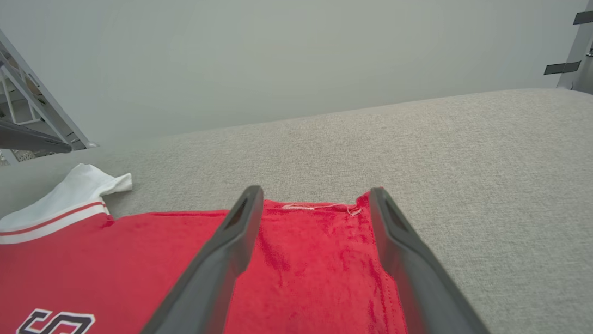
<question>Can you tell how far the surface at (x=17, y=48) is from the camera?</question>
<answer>Around 60.4 centimetres</answer>
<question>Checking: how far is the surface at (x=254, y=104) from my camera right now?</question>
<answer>Around 62.0 centimetres</answer>
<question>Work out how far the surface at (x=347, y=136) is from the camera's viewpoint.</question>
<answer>Around 31.3 centimetres</answer>
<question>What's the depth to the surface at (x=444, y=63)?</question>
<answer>Around 51.0 centimetres</answer>
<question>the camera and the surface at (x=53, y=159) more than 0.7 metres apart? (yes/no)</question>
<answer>No</answer>
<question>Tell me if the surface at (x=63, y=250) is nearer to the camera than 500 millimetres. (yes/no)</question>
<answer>Yes</answer>
